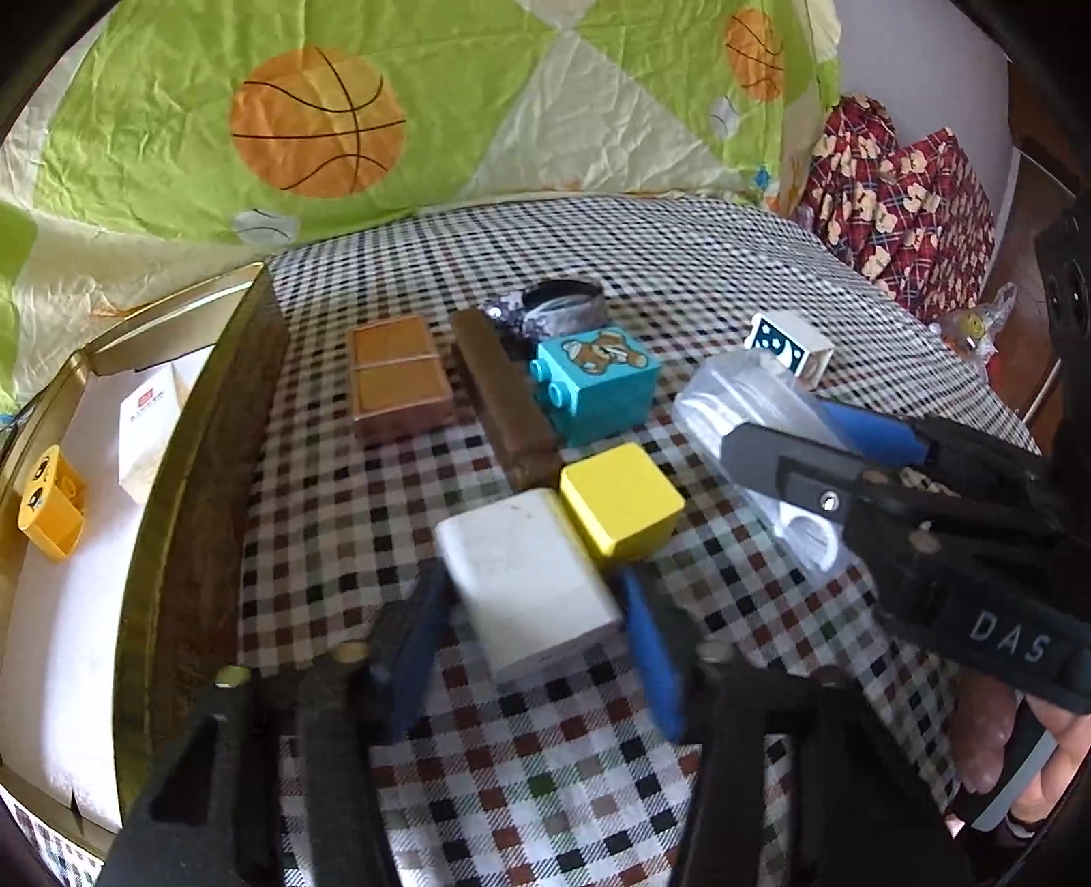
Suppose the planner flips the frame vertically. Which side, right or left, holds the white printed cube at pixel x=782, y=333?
right

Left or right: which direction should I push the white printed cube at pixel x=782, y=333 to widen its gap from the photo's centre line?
right

